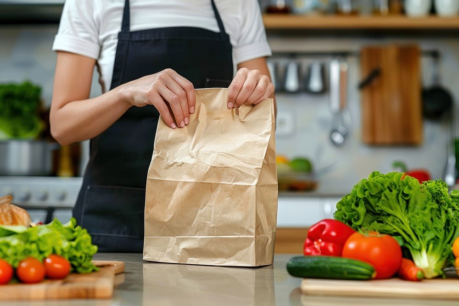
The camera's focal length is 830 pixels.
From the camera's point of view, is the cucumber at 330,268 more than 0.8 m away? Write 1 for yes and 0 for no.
1
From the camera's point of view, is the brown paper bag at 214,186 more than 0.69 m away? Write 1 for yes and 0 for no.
1
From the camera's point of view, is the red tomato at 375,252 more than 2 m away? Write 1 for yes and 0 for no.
0
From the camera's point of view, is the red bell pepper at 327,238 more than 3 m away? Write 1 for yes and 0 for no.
0
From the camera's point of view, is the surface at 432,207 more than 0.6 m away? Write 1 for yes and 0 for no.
1
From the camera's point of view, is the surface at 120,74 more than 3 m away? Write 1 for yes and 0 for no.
0
